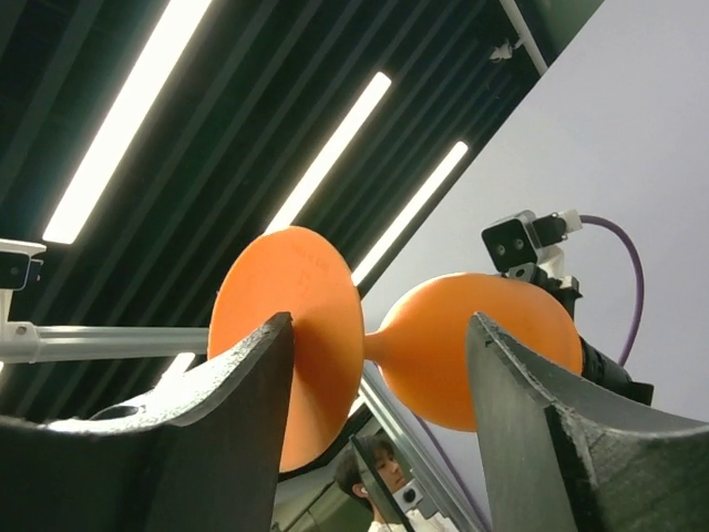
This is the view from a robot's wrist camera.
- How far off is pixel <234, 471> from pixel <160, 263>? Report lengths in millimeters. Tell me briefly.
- 2183 millimetres
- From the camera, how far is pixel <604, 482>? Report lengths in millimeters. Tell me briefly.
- 57 millimetres or so.
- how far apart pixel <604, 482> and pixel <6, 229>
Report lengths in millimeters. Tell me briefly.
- The distance is about 2047 millimetres.
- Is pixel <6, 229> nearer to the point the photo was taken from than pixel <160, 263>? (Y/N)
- Y
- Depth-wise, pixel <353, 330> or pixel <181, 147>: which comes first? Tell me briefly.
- The closer one is pixel <353, 330>.
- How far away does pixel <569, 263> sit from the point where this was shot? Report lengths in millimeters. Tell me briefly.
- I'd say 759 millimetres.
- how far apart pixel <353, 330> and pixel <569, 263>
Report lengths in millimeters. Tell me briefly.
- They're about 711 millimetres apart.
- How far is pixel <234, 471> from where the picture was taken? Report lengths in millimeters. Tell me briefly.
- 92 millimetres or so.
